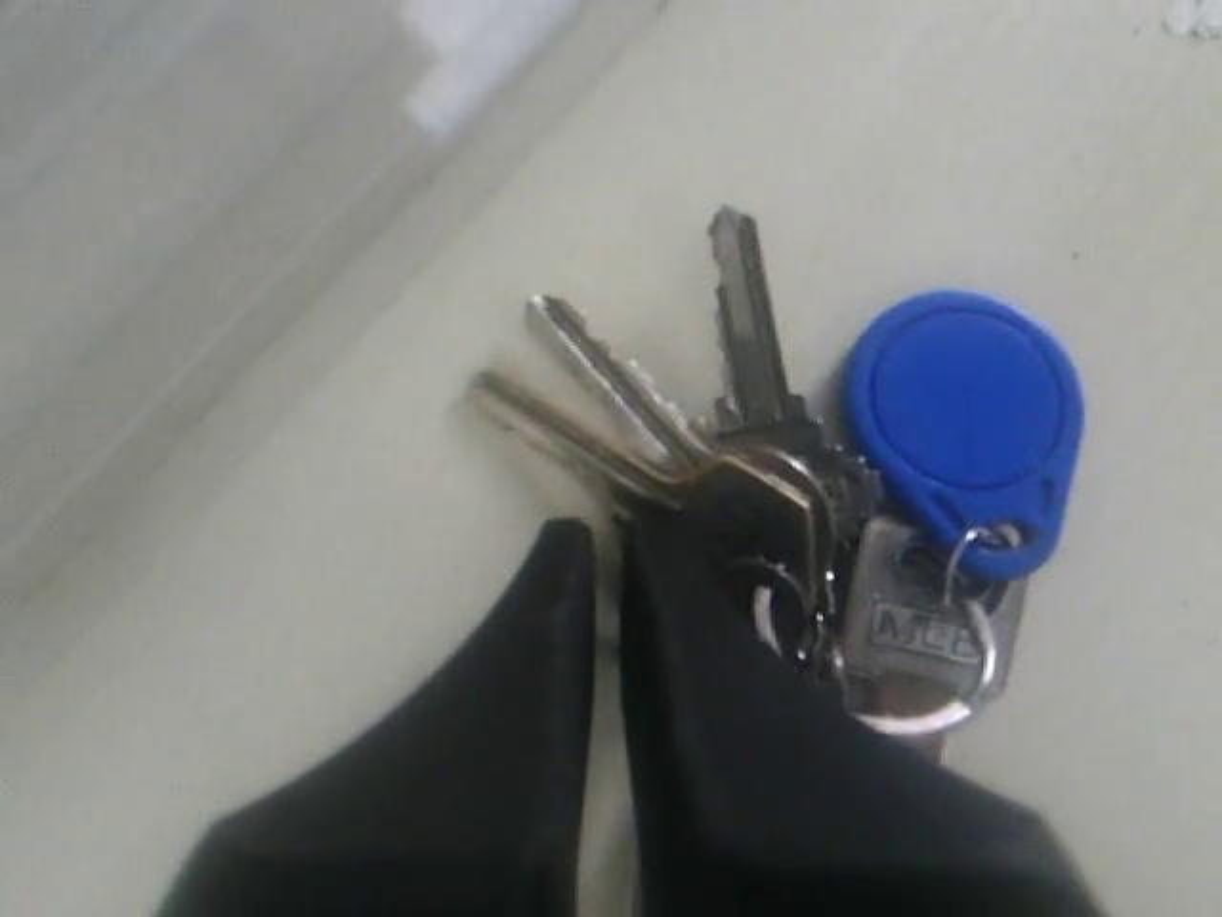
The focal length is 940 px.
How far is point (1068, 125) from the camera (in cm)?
13.7
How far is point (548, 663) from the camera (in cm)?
9.1
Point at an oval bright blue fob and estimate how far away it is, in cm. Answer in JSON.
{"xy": [965, 419], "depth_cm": 12.0}
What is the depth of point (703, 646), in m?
0.092
